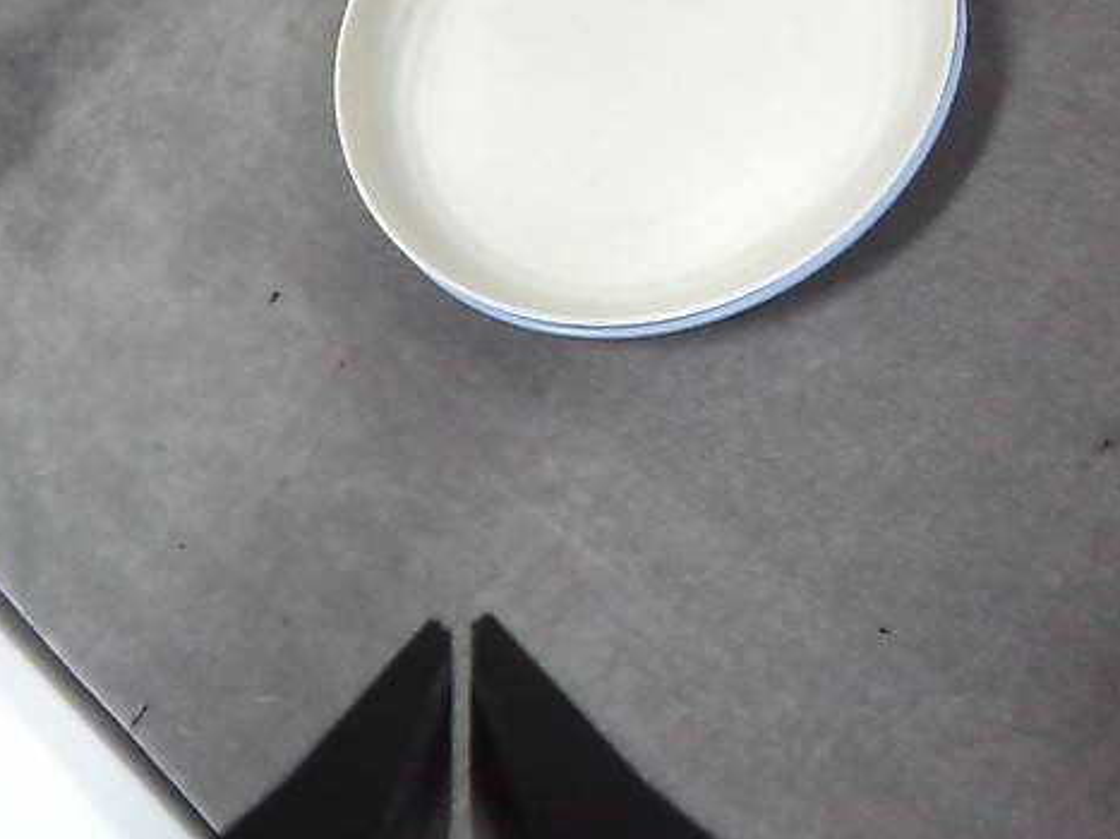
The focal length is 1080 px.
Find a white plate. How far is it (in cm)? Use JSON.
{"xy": [653, 56], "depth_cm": 38.0}
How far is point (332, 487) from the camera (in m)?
0.379
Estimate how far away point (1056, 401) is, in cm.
30.3
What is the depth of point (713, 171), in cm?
35.6
